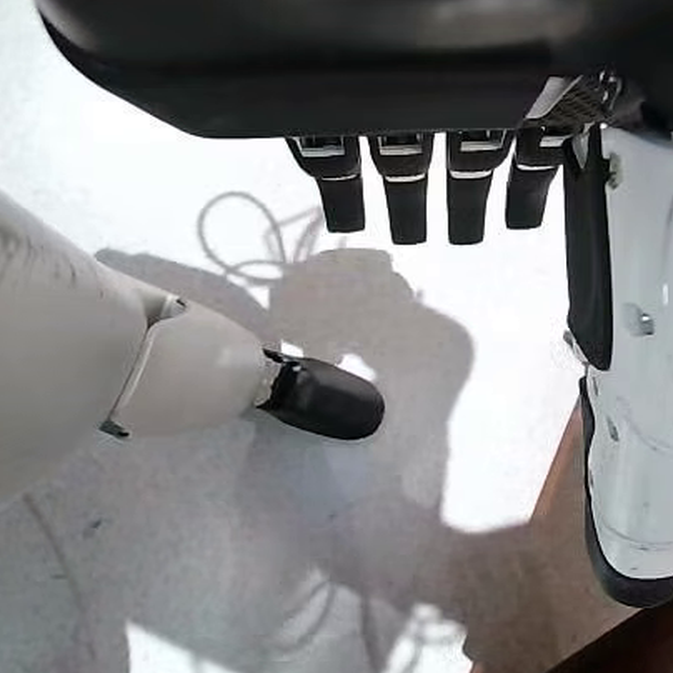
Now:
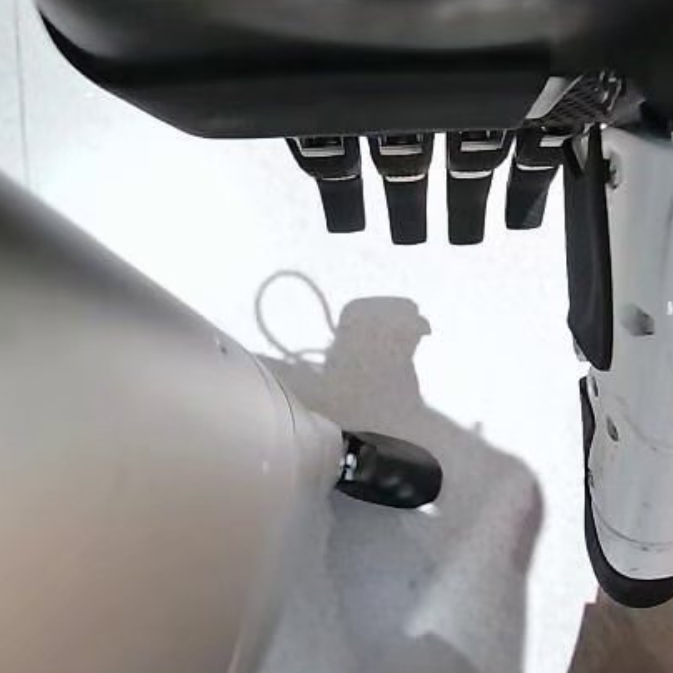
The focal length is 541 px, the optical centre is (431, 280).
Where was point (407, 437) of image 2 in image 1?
[351, 367]
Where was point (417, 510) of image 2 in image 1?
[350, 443]
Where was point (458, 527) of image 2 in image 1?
[390, 465]
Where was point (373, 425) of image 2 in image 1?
[318, 353]
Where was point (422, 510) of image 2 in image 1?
[355, 443]
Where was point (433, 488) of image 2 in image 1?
[372, 424]
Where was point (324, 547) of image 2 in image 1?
[244, 466]
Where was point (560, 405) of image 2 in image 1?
[516, 360]
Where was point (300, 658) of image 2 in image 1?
[202, 575]
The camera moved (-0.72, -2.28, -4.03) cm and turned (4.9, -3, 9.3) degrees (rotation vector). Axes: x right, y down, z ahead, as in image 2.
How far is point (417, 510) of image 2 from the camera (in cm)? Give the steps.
Match in image 1: (350, 443)
Lens distortion: small
Corrected for the turn = (350, 443) rotated by (-4.9, 3, -9.3) degrees = (408, 503)
Shift in x = 408 - 417 = -9 px, too small to triangulate
Depth ≈ 52.6 cm
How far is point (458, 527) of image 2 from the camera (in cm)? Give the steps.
Match in image 1: (390, 465)
Lens distortion: small
Corrected for the turn = (390, 465) rotated by (-4.9, 3, -9.3) degrees = (453, 520)
Shift in y = 520 - 527 = -7 px, too small to triangulate
Depth ≈ 52.6 cm
